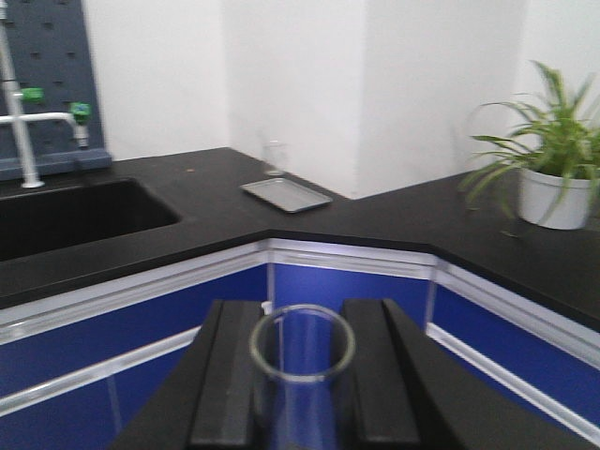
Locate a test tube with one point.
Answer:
(302, 351)

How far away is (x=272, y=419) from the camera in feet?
0.283

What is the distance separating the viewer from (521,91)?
1.478 metres

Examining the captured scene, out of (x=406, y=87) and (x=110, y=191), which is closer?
(x=406, y=87)

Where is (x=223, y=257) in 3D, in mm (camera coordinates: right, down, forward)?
(-167, 103, 1011)

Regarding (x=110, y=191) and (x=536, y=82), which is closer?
(x=110, y=191)

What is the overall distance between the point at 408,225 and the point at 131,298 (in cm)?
62.3

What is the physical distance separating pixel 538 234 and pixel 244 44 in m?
1.038

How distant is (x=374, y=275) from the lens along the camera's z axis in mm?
1066

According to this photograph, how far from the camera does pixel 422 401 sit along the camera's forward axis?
0.079m

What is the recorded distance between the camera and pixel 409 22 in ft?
3.771

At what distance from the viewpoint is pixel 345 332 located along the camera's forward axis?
9.8 cm

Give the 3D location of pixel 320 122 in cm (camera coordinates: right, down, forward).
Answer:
(5.6, -24.3, 126.7)

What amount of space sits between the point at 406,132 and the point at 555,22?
577 mm

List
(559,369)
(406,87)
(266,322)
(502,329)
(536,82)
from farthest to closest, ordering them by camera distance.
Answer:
(536,82) > (406,87) > (502,329) > (559,369) > (266,322)

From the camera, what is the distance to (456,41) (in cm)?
126.8

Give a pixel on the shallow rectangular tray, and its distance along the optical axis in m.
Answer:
(286, 196), 1.222 m

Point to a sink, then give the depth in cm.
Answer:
(74,219), 130.0 cm

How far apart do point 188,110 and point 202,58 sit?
180 millimetres

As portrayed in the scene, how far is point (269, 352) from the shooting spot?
99 mm
